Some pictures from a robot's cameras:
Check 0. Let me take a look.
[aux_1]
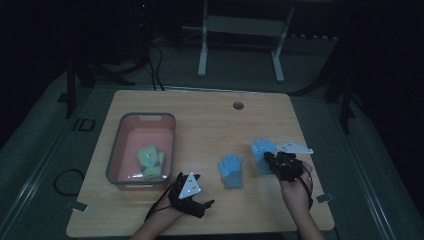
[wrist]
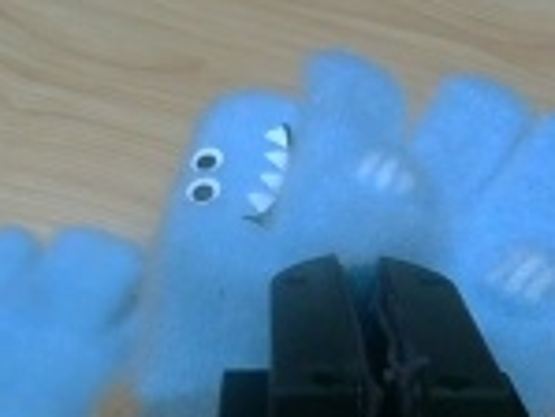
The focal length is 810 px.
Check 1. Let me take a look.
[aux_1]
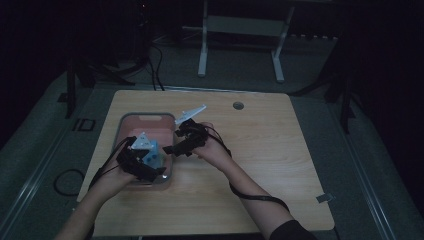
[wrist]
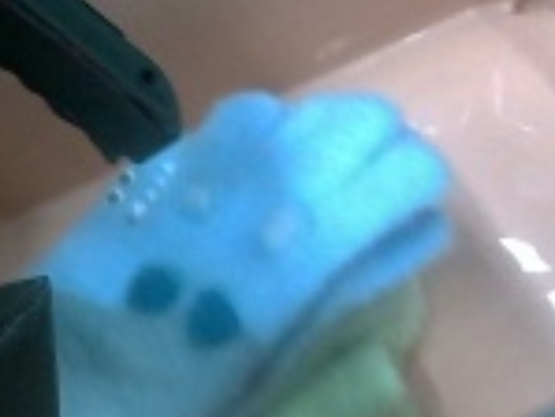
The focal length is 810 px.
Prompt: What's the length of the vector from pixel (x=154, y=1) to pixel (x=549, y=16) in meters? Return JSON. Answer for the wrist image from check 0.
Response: {"value_m": 0.156}

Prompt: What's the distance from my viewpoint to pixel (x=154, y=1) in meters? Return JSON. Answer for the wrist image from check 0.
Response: {"value_m": 0.330}

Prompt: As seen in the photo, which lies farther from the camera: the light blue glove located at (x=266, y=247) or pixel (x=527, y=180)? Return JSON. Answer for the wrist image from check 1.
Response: {"value": "pixel (x=527, y=180)"}

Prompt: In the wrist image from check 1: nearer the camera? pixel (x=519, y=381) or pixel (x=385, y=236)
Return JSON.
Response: {"value": "pixel (x=385, y=236)"}

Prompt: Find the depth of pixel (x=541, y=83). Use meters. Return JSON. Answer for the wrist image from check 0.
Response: {"value_m": 0.304}

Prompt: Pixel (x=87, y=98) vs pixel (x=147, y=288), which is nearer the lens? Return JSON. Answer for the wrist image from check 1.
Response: {"value": "pixel (x=87, y=98)"}

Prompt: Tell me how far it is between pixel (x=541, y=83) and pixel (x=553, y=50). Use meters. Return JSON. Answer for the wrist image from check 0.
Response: {"value_m": 0.020}

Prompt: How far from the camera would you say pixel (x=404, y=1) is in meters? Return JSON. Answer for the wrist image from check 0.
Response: {"value_m": 0.333}

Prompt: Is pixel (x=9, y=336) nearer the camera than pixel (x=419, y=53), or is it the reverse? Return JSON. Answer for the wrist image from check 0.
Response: {"value": "pixel (x=9, y=336)"}

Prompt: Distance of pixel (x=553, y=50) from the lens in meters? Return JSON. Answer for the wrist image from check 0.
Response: {"value_m": 0.316}

